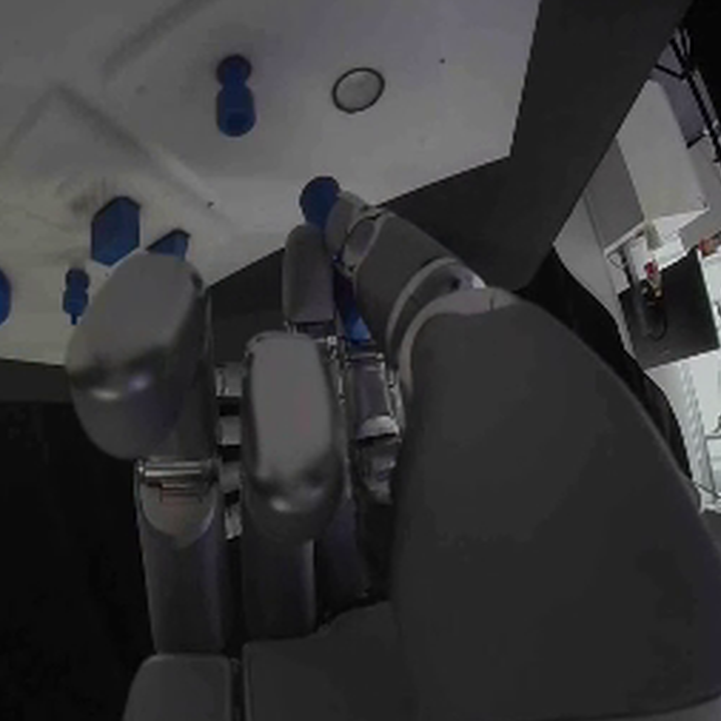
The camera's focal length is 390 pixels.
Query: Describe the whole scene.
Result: A dark grey robotic hand reaches toward a pale surface with several small blue objects on it. The hand fills much of the lower part of the view, with black areas around it. At the right edge, a cluttered background with white and black items can be seen.
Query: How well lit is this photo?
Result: It is rather dim, with the hand and the lower left area especially dark.
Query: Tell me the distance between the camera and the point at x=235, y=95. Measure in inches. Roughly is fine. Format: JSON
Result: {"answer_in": 5}
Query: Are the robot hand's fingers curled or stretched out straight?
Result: Curled
